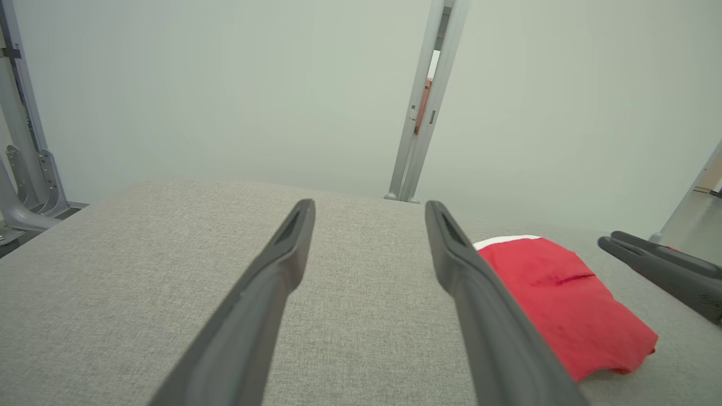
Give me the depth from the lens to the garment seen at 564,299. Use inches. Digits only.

10.6

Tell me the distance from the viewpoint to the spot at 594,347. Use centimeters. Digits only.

23.6

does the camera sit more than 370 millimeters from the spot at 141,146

Yes.

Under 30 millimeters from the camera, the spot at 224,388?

No.

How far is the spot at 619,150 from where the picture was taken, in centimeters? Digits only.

79.1

